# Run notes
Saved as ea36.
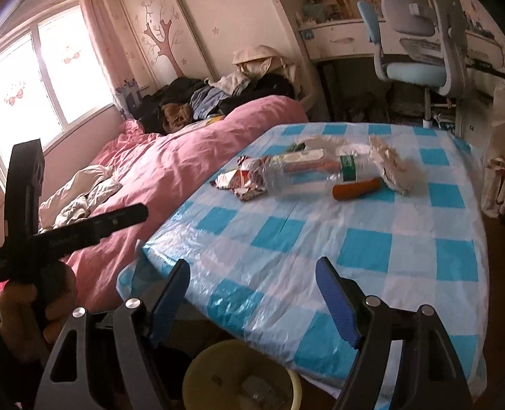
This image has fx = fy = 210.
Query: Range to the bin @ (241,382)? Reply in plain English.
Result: The bin @ (241,382) lies at roughly 36.5 cm from the camera.
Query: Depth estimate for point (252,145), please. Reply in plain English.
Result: In this image, the depth of point (252,145) is roughly 51.2 cm.
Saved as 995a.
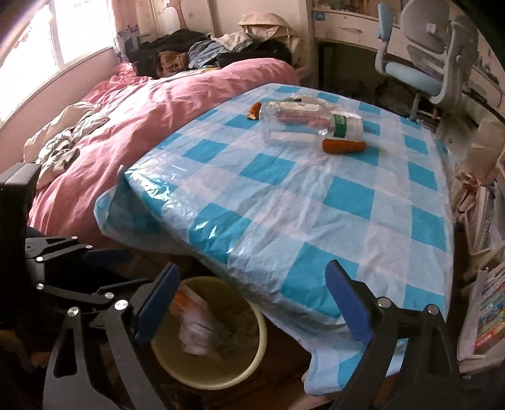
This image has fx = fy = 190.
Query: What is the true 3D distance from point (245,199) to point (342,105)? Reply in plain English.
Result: The real-world distance between point (245,199) and point (342,105) is approximately 36.2 cm.
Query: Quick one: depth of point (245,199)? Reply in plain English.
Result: Seen from the camera, point (245,199) lies at a depth of 21.5 cm.
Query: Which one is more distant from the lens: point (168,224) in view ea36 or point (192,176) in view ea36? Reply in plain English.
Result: Between point (168,224) in view ea36 and point (192,176) in view ea36, the one lying at greater depth is point (192,176) in view ea36.
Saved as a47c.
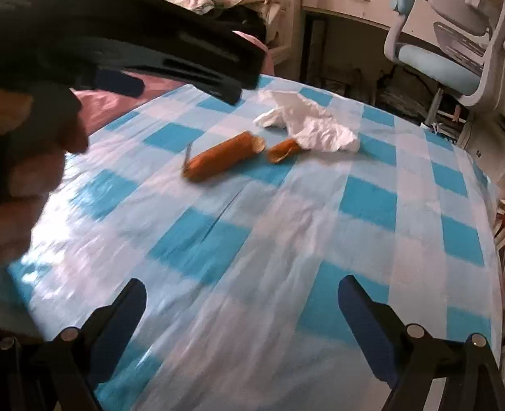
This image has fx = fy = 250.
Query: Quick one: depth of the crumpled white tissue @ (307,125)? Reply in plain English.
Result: Judging by eye, the crumpled white tissue @ (307,125) is 28.2 cm from the camera.
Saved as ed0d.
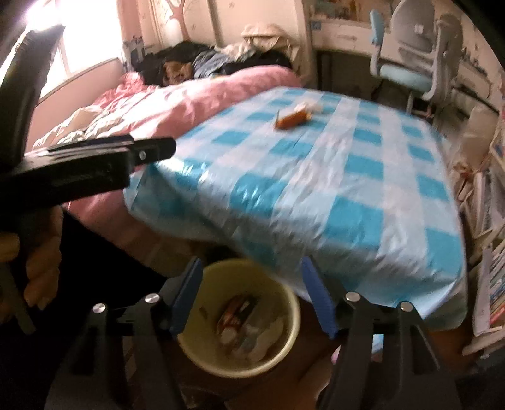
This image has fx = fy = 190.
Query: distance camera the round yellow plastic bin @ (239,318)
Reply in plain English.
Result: In this image, the depth of the round yellow plastic bin @ (239,318) is roughly 43.2 cm.
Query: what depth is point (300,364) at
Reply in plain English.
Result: The image puts point (300,364) at a depth of 34.9 cm.
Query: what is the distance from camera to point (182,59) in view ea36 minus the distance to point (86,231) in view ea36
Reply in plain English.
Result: Relative to point (86,231) in view ea36, point (182,59) in view ea36 is further back by 106.3 cm.
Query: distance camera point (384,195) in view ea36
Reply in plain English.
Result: Point (384,195) in view ea36 appears at a camera distance of 23.9 cm.
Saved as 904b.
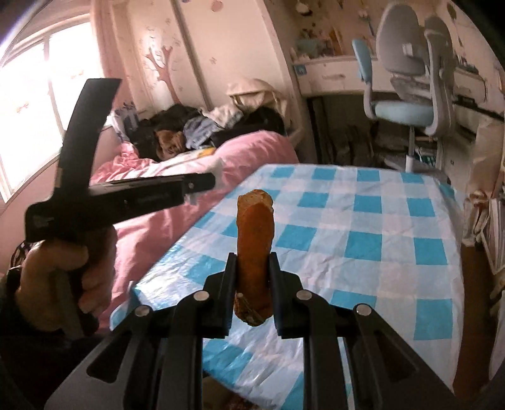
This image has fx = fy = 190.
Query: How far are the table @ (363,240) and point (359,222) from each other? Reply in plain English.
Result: A string stretched from the table @ (363,240) to point (359,222) would measure 4.0 cm.
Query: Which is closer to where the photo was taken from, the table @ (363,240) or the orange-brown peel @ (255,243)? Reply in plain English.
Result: The nearer to the camera, of the table @ (363,240) and the orange-brown peel @ (255,243), is the orange-brown peel.
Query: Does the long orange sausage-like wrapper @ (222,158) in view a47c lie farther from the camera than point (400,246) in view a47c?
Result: Yes
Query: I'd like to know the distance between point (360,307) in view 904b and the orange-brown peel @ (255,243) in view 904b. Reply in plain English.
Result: The real-world distance between point (360,307) in view 904b and the orange-brown peel @ (255,243) in view 904b is approximately 6.7 cm.
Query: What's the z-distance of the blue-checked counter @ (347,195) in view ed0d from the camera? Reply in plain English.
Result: The blue-checked counter @ (347,195) in view ed0d is at a depth of 19.2 cm.
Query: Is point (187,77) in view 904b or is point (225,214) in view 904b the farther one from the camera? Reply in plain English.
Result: Between point (187,77) in view 904b and point (225,214) in view 904b, the object deeper in the scene is point (187,77) in view 904b.
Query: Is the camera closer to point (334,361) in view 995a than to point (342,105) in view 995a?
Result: Yes
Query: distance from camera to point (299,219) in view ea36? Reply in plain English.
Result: Point (299,219) in view ea36 appears at a camera distance of 26.5 cm.
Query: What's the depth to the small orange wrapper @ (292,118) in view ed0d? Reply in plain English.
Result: The z-distance from the camera to the small orange wrapper @ (292,118) in view ed0d is 32.5 cm.
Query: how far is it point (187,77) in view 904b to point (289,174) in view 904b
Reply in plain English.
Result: A straight line from point (187,77) in view 904b to point (289,174) in view 904b would be 121.8 cm long.
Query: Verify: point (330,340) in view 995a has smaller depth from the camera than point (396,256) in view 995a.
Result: No
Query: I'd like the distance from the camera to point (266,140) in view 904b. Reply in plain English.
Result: Seen from the camera, point (266,140) in view 904b lies at a depth of 67.6 cm.
